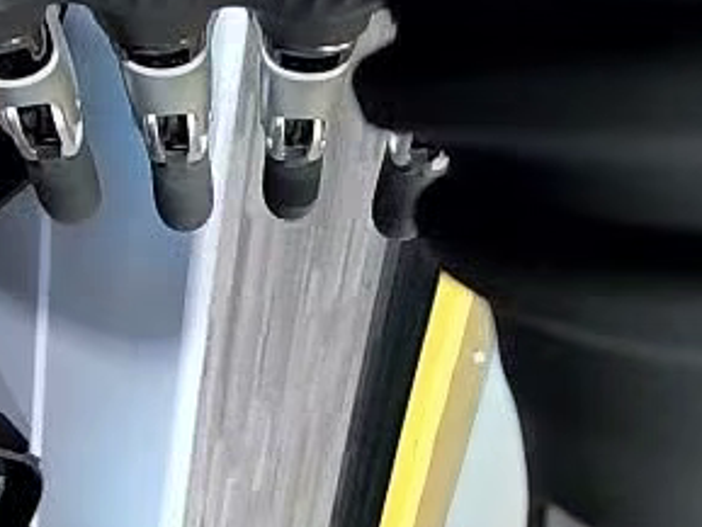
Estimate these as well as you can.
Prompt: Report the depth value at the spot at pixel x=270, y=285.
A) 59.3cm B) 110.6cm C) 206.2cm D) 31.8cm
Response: B) 110.6cm

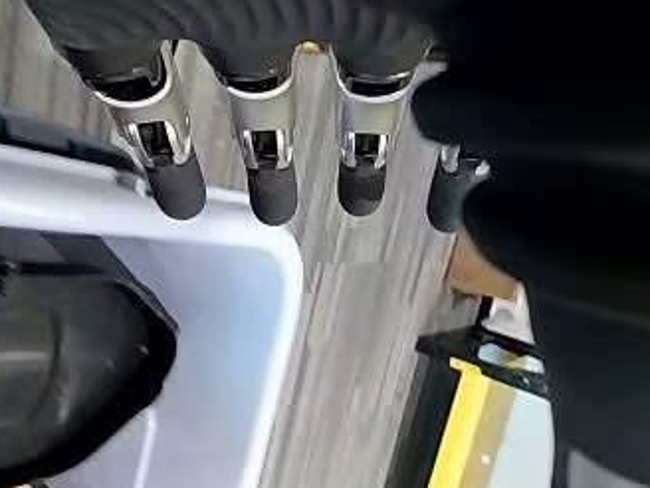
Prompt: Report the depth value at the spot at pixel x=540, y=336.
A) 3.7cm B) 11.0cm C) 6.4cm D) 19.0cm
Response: C) 6.4cm

